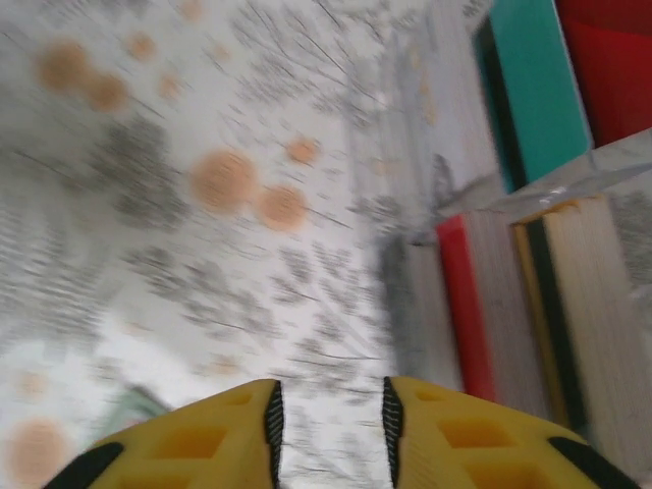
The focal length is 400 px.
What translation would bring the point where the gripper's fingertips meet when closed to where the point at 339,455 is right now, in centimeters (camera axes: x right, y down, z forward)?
(0.5, 8.0, 12.3)

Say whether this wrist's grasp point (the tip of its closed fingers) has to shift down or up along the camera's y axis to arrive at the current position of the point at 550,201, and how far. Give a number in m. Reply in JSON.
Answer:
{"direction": "up", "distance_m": 0.052}

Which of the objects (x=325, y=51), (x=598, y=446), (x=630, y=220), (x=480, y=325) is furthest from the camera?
(x=325, y=51)

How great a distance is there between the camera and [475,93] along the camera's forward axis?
162mm

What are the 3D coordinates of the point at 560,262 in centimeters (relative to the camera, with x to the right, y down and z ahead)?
(7.6, 0.6, 13.0)

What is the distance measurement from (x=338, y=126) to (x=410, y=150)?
46mm

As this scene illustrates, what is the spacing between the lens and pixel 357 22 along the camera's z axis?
0.848ft

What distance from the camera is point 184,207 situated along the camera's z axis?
0.814 feet

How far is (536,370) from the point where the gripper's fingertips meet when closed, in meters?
0.087

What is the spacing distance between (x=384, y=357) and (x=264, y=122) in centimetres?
16.1

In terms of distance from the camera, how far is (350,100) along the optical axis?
25.0 cm

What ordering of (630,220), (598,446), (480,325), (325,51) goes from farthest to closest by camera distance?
(325,51), (630,220), (480,325), (598,446)

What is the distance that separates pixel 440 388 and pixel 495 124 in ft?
0.436

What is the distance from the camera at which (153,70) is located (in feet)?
0.875

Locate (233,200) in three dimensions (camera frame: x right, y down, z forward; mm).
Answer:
(-59, -27, 246)

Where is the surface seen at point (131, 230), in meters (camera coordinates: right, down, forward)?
(-0.124, -0.008, 0.249)

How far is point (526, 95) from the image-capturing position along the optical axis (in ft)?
0.503

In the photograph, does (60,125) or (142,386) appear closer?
(142,386)

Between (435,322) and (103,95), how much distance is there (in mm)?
259

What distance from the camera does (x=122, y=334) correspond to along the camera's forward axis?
23.8 cm

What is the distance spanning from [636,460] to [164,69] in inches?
12.19

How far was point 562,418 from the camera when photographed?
0.131m

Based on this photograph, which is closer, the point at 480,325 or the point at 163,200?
the point at 480,325

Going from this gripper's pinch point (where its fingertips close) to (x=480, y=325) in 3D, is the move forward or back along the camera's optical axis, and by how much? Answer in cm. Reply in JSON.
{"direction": "forward", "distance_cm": 5.3}

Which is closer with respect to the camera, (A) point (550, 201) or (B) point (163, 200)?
(A) point (550, 201)

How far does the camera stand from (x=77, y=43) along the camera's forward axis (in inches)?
10.86

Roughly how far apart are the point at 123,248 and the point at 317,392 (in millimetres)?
148
